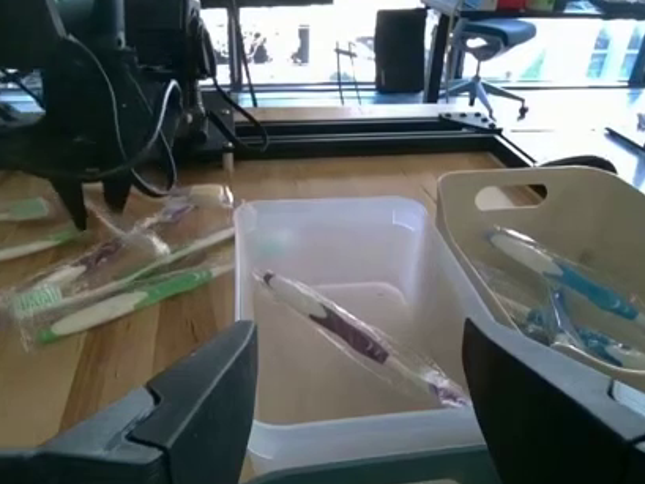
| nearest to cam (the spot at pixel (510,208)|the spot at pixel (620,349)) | the spot at pixel (620,349) |
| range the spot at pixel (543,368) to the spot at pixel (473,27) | 3.33 m |
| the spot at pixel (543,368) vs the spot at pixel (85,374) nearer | the spot at pixel (543,368) |
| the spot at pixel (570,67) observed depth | 3.63 m |
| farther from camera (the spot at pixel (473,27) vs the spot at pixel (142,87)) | the spot at pixel (473,27) |
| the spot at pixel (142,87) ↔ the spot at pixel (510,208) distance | 0.28 m |
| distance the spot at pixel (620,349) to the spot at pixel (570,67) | 3.93 m |
